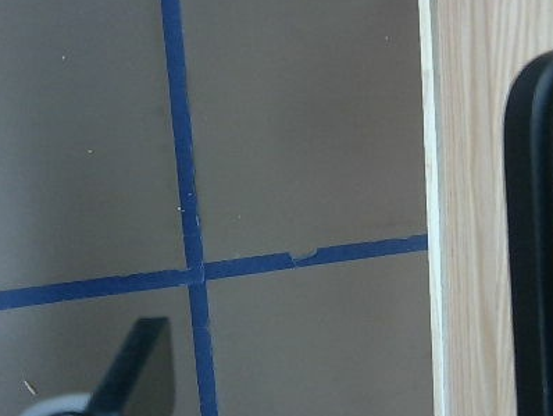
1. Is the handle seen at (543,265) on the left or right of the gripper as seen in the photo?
right
